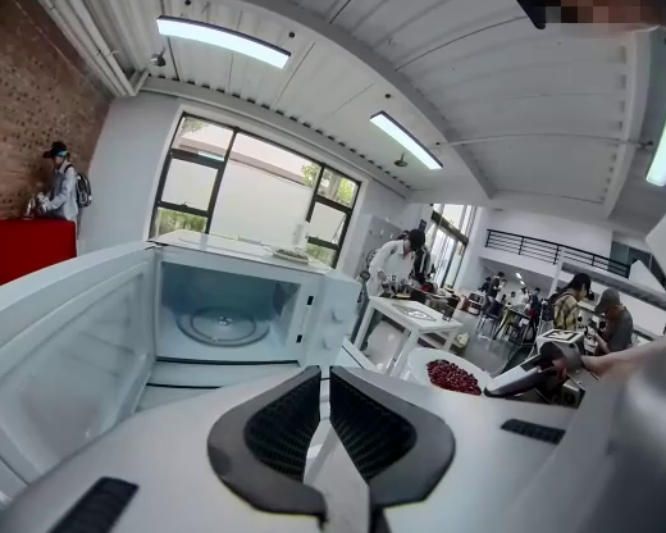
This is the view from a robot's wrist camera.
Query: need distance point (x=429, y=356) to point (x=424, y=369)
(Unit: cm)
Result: Around 4.4 centimeters, point to point.
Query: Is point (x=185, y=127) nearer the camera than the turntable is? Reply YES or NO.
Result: NO.
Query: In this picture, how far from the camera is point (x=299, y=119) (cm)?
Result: That's 279.4 centimeters.
